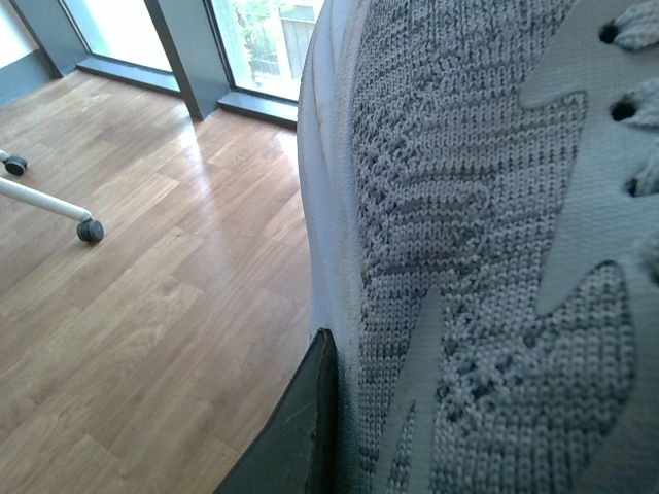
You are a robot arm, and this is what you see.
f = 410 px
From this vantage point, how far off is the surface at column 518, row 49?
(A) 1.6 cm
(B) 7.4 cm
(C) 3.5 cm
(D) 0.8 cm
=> B
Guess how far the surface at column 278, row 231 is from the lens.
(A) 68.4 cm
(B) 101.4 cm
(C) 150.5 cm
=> B
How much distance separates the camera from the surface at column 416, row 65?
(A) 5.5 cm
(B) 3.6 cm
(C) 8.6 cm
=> C
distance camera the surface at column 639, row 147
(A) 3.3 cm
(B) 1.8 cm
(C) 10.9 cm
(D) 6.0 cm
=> D
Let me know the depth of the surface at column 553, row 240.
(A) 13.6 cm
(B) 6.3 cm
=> B
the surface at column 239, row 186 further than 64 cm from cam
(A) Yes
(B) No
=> A
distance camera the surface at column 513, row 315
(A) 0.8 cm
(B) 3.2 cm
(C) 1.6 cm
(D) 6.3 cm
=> D
